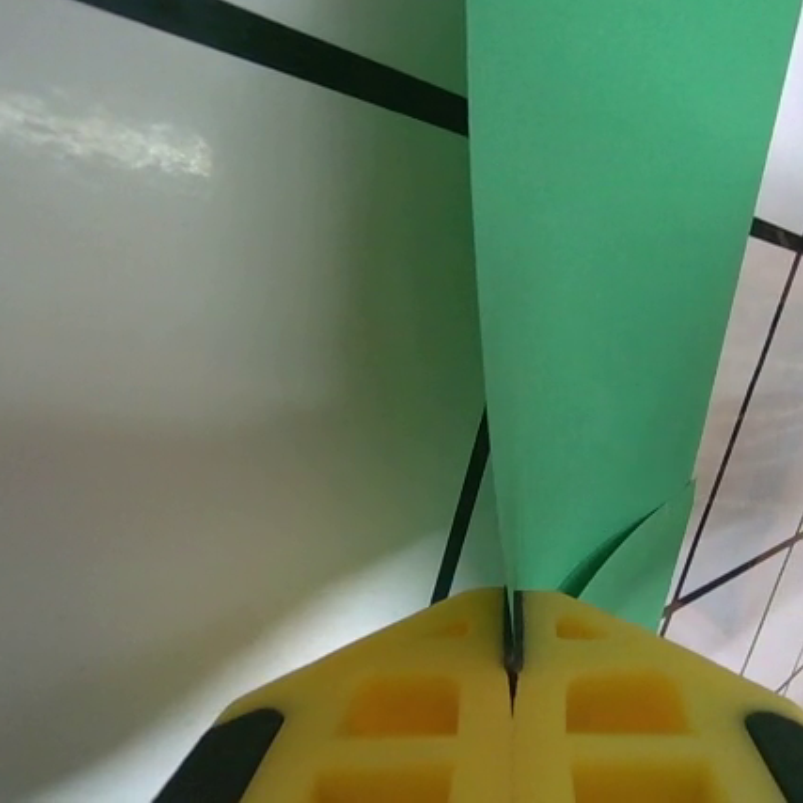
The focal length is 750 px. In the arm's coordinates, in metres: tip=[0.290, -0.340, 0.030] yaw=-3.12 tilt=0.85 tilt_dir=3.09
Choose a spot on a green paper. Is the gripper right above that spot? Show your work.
Green paper: at (632, 23)
Going straight down, the gripper lands at: (403, 549)
Gap right in the image ≈ 0.040 m
Gap up in the image ≈ 0.066 m
Image right, in the arm's axes = (cos(yaw), sin(yaw)) = (cos(-3.12), sin(-3.12)) = (-1.000, -0.022)
Image up, in the arm's axes = (-sin(yaw), cos(yaw)) = (0.022, -1.000)
Move = gap right × image right + gap up × image up = 0.040 × (-1.000, -0.022) + 0.066 × (0.022, -1.000) = (-0.039, -0.067) m
Goal = tip + move = (0.290, -0.340) + (-0.039, -0.067) = (0.251, -0.407) m
Length of the move = √((-0.039)² + (-0.067)²) = 0.078 m
Lined up (within 0.02 m)? 0.078 ≥ 0.02, so no
